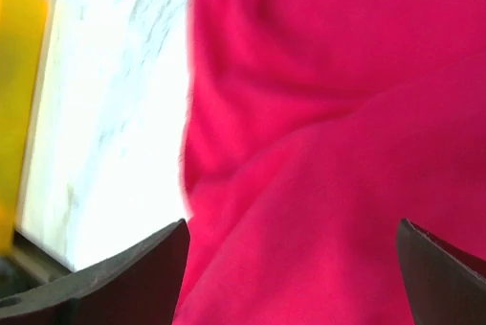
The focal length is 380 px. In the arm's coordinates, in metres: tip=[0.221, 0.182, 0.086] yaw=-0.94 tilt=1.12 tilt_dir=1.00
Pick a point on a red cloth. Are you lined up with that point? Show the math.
Red cloth: at (332, 151)
Going straight down, the gripper lands at: (346, 230)
Gap right in the picture: about -0.002 m
Gap up in the picture: about 0.038 m
Picture right, in the arm's axes = (cos(yaw), sin(yaw)) = (cos(-0.94), sin(-0.94)) = (0.590, -0.808)
Picture up, in the arm's axes = (-sin(yaw), cos(yaw)) = (0.808, 0.590)
Move = gap right * picture right + gap up * picture up = -0.002 * (0.590, -0.808) + 0.038 * (0.808, 0.590) = (0.030, 0.024) m
New position = tip + move = (0.221, 0.182) + (0.030, 0.024) = (0.251, 0.206) m
Distance to move = sqrt(0.030^2 + 0.024^2) = 0.038 m
Lined up (within 0.02 m)? 0.038 >= 0.02, so no
